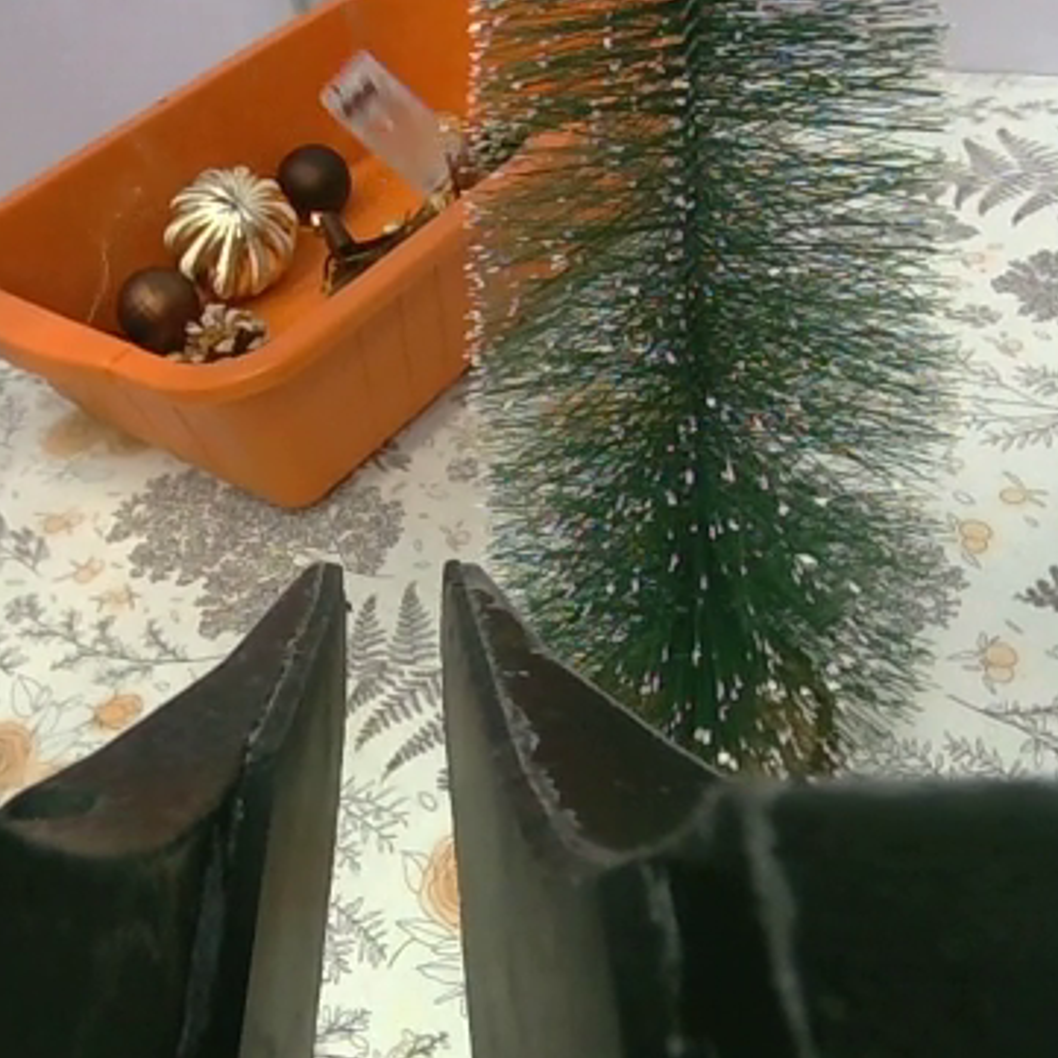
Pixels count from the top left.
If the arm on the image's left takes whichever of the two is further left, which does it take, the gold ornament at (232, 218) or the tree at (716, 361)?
the gold ornament

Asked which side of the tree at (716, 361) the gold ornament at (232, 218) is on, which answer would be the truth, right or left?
left

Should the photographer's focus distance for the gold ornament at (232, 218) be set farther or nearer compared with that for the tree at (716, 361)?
farther

